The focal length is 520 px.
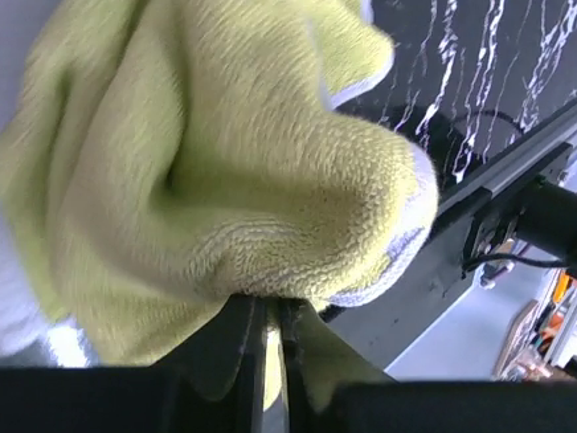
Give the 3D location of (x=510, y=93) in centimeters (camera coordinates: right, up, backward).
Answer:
(16.7, 9.3, -39.1)

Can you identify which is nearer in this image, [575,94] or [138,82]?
[138,82]

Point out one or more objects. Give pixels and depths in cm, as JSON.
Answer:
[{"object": "towel", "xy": [199, 125], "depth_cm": 13.5}]

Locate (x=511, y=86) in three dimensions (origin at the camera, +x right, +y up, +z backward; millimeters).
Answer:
(167, 97, -388)

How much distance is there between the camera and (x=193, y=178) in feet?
0.460

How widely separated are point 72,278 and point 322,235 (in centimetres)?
7.4

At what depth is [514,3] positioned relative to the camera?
0.330 m

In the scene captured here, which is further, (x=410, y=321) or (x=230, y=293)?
(x=410, y=321)

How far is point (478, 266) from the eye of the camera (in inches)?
19.25

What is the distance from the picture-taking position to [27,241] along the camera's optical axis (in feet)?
0.503

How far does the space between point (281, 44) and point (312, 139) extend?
0.028 metres

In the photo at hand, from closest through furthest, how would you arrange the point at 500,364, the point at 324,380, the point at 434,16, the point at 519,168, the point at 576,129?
the point at 324,380, the point at 434,16, the point at 519,168, the point at 576,129, the point at 500,364

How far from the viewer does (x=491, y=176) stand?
17.40 inches

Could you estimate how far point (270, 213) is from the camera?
12.9cm

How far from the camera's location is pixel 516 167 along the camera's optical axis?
0.477 m

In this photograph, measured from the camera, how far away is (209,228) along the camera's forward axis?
0.416 ft

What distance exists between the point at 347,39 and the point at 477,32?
0.157 metres

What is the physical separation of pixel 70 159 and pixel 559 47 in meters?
0.415
